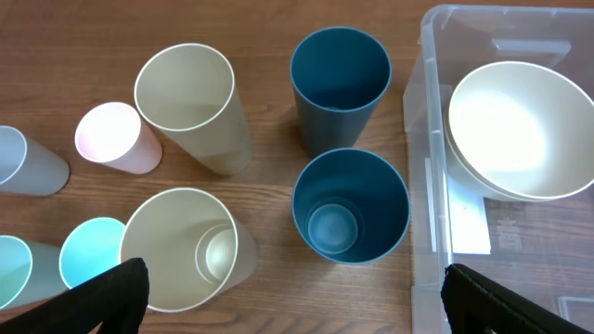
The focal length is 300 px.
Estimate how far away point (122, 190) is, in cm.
41.2
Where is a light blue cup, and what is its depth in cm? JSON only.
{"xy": [89, 253], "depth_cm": 33.6}
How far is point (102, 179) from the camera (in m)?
0.418
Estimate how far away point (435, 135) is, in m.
0.282
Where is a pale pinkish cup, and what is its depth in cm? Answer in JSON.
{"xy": [116, 143], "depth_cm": 36.7}
